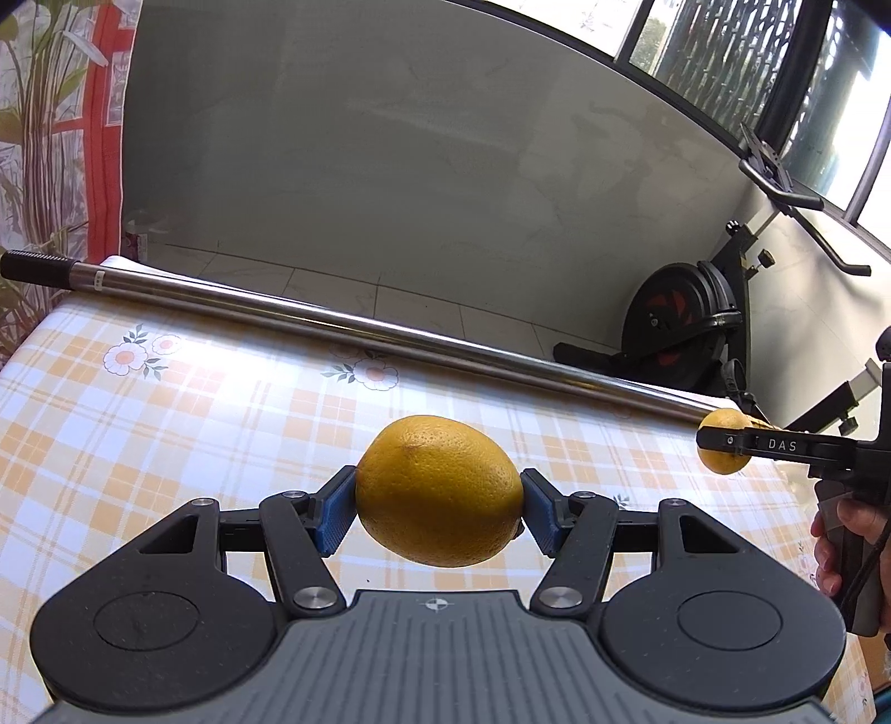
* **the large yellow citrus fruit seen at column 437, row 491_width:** 5.5 cm.
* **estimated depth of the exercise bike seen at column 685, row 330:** 110.2 cm.
